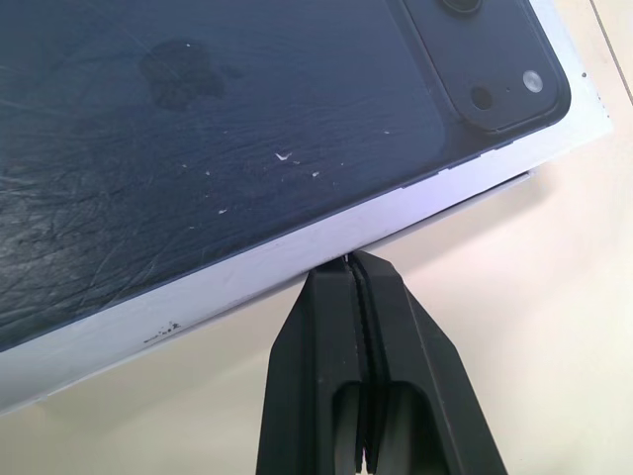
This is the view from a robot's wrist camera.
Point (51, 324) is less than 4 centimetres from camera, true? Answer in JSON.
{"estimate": false}
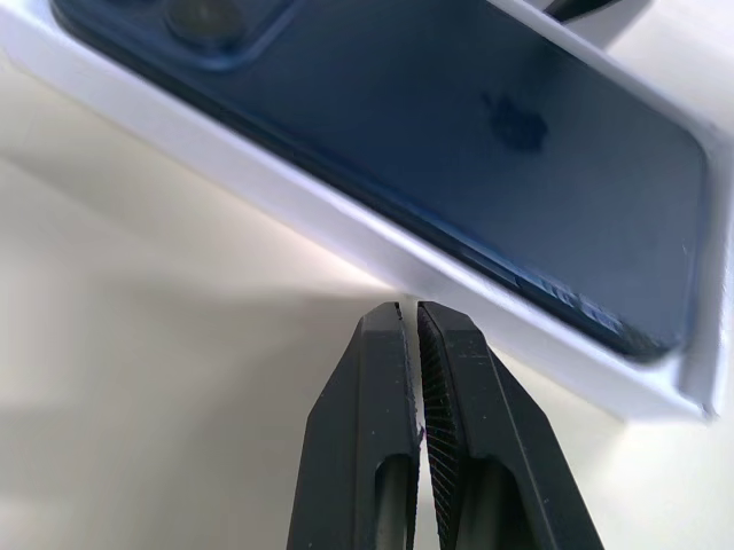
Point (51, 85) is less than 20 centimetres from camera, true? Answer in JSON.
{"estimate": true}
